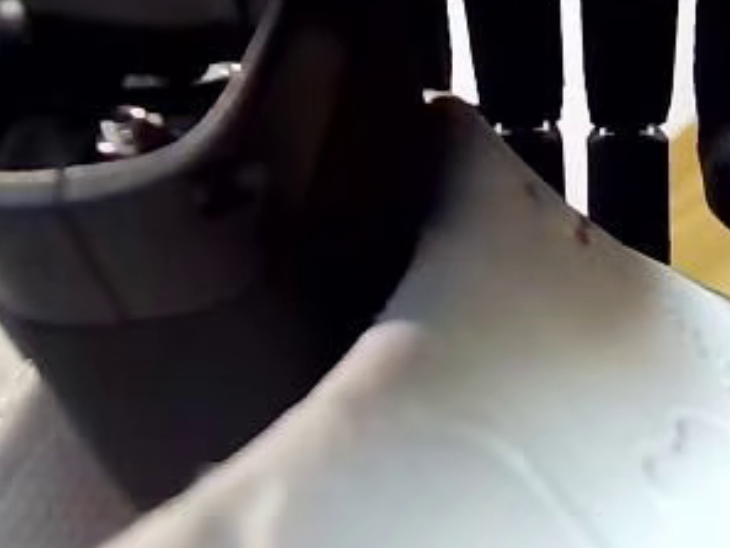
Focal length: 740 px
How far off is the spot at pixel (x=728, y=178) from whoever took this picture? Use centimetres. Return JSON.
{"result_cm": 10.3}
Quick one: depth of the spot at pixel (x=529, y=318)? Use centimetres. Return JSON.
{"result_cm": 6.6}
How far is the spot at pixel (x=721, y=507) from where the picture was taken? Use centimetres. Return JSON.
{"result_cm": 6.1}
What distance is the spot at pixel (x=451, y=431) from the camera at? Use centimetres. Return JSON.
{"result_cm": 5.7}
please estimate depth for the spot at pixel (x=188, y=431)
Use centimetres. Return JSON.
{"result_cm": 6.3}
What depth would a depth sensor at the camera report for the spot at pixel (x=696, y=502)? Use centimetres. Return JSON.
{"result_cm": 6.0}
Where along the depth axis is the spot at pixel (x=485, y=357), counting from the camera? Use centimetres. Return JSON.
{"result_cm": 6.2}
